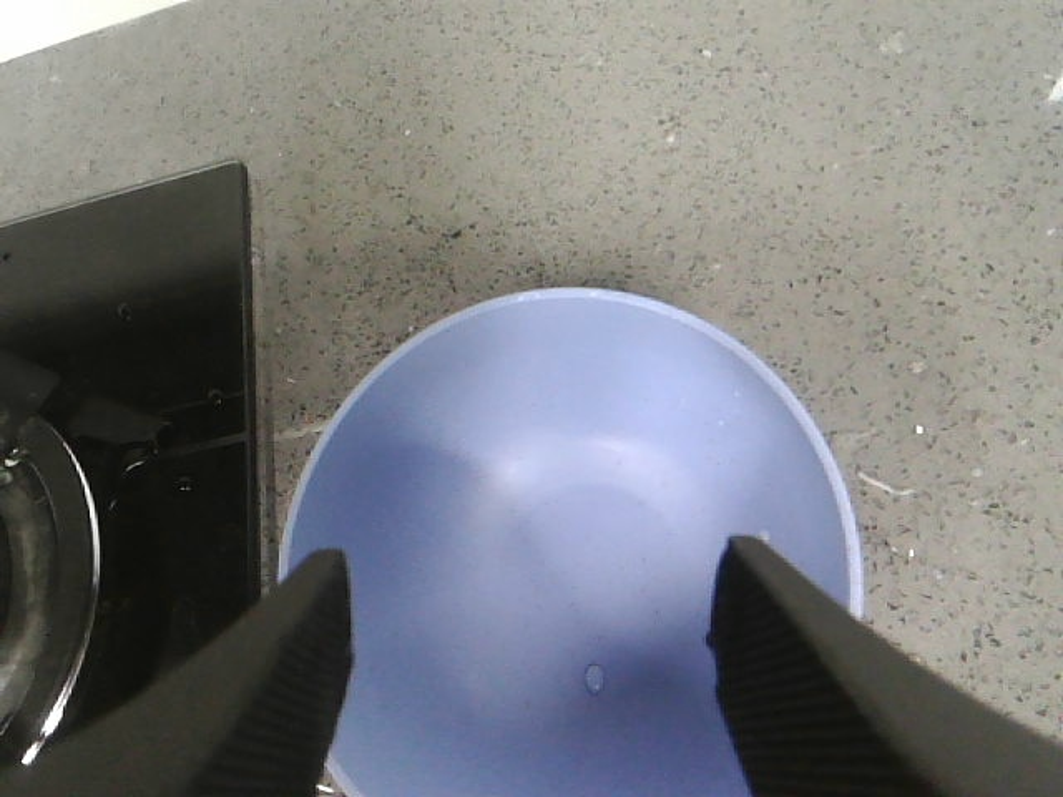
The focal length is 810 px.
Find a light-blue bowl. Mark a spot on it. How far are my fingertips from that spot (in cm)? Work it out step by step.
Where the fingertips would meet: pixel (542, 602), depth ≈ 11.7 cm
Light-blue bowl: pixel (533, 485), depth ≈ 28.2 cm
Ahead = object depth − fingertip depth = 28.2 − 11.7 = 16.5 cm
Right of the fingertips ≈ -0.2 cm
Down from the fingertips ≈ 0.4 cm
Total distance = √(ahead² + right² + down²) = √(16.5² + (-0.2)² + 0.4²) = 16.5 cm
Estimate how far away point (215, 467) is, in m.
0.31
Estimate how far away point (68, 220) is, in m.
0.38
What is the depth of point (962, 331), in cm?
27.4
